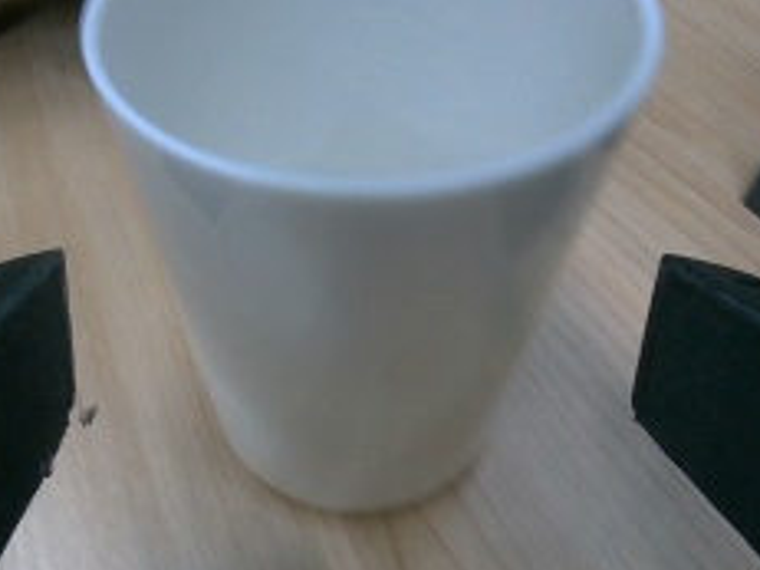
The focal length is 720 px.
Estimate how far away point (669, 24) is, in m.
0.255
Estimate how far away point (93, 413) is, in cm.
17.0
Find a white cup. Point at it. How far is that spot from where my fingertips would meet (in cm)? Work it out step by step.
Where the fingertips would meet: at (338, 301), depth ≈ 11.2 cm
White cup: at (373, 37), depth ≈ 12.9 cm
Ahead = object depth - fingertip depth = 12.9 - 11.2 = 1.7 cm
Right of the fingertips ≈ 0.8 cm
Down from the fingertips ≈ -4.6 cm
Total distance = √(ahead² + right² + down²) = √(1.7² + 0.8² + (-4.6)²) = 5.0 cm
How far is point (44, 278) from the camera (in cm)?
8.4
